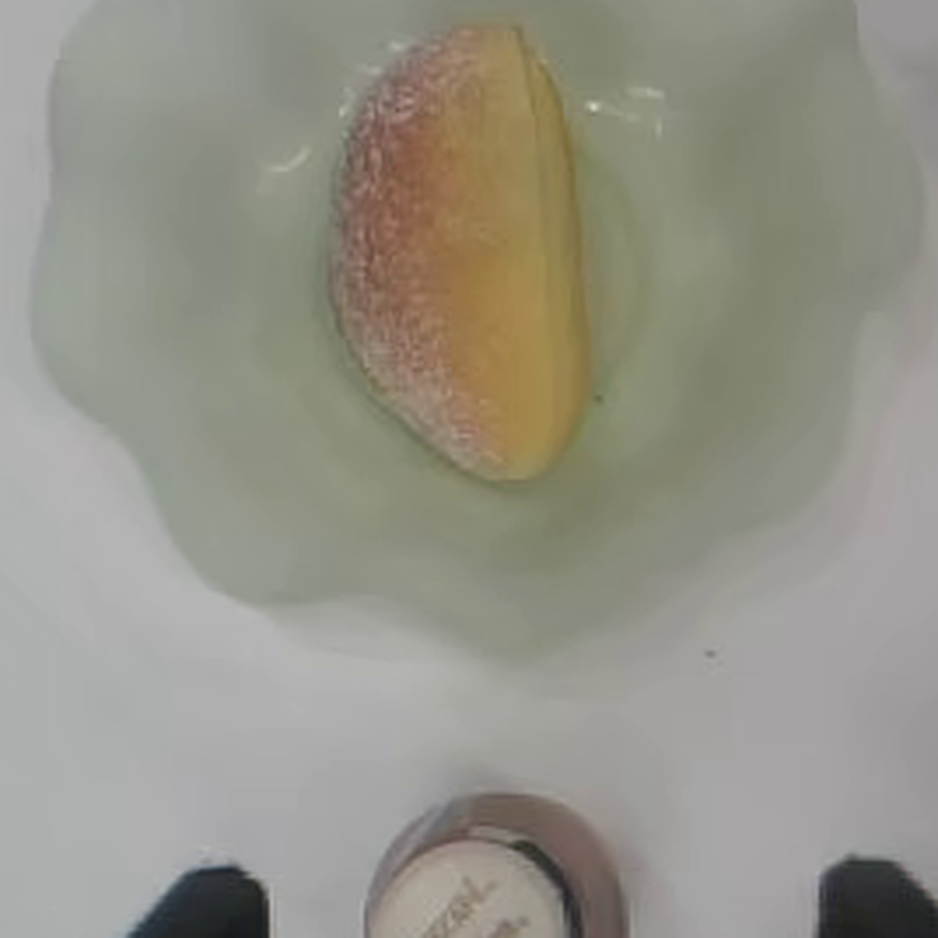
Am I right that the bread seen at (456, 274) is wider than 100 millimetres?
No.
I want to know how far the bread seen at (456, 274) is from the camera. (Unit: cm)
Its depth is about 41.1 centimetres.
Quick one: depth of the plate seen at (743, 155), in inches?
Looks like 18.1 inches.
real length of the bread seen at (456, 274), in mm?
It comes to about 111 millimetres.
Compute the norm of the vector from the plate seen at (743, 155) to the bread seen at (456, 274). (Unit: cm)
Best guess: 9.8 centimetres.
